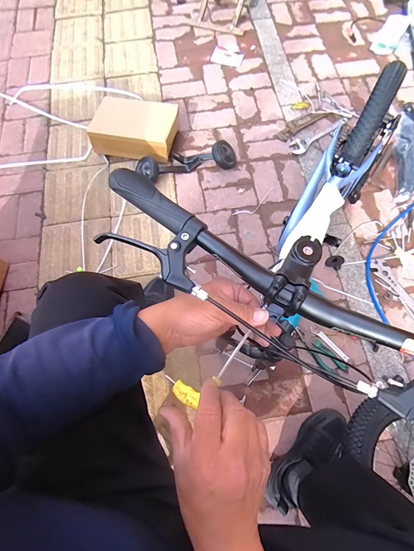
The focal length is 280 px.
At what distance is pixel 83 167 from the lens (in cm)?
112.6

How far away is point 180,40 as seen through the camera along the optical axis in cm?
143.7

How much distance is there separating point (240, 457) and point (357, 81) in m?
1.62

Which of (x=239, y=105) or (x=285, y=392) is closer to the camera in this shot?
(x=285, y=392)

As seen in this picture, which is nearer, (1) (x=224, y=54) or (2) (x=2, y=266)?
(2) (x=2, y=266)

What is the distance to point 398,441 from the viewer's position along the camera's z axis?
0.73m

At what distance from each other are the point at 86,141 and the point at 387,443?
58.53 inches

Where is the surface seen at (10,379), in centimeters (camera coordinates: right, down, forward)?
(-20.9, 11.1, 29.6)

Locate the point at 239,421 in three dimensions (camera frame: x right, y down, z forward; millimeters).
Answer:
(32, 141, 267)

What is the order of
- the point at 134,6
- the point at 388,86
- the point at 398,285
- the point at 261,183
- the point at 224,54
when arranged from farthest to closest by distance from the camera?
the point at 134,6 → the point at 224,54 → the point at 261,183 → the point at 398,285 → the point at 388,86

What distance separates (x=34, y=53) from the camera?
1.47m

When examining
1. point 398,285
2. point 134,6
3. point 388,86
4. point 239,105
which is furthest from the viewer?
point 134,6

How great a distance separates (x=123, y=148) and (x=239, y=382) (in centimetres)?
95.7

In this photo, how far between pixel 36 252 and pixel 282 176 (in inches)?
37.84

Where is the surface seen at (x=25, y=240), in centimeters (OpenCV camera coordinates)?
(-66.3, -13.0, 102.1)

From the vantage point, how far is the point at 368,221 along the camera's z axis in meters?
1.01

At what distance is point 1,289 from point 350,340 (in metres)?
1.14

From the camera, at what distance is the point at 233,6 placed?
1512 mm

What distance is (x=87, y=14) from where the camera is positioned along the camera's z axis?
1.59 m

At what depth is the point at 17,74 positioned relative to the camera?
1433 millimetres

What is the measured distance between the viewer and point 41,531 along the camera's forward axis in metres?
0.25

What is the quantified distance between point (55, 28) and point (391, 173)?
6.159ft

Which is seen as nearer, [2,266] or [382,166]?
[2,266]
